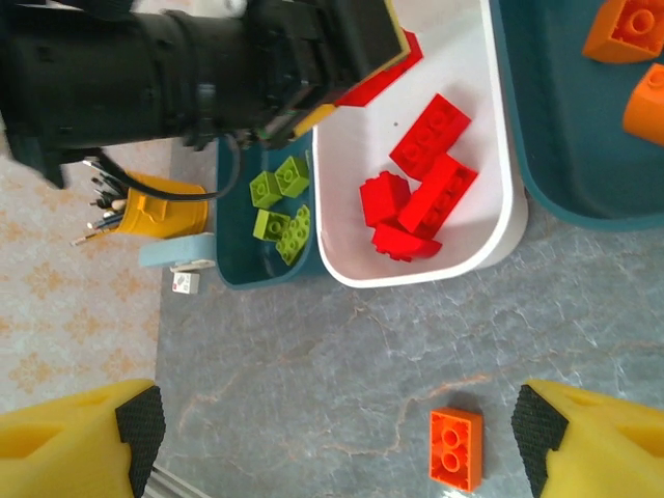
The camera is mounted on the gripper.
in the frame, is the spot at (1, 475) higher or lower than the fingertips The spot at (1, 475) is lower in the frame.
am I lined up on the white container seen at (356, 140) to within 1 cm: Nope.
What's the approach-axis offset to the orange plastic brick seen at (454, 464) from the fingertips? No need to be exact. Something like 12 cm.
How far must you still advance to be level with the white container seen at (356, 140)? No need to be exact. 33 cm more.
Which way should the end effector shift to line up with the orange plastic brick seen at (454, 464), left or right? It's right for the orange plastic brick seen at (454, 464).
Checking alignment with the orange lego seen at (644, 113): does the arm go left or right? I'm going with right.
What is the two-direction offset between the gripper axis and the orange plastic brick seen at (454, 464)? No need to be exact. To center the orange plastic brick seen at (454, 464) on the tool axis, the gripper moves 8 cm right and 19 cm down.
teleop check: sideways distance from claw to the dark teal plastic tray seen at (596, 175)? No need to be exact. 17 cm right or so.
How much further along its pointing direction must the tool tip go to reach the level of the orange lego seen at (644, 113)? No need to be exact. It's 17 cm.
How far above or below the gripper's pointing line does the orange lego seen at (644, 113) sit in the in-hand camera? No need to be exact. 4 cm up relative to the gripper axis.
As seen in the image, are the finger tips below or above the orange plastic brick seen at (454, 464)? In the image, the finger tips are above the orange plastic brick seen at (454, 464).
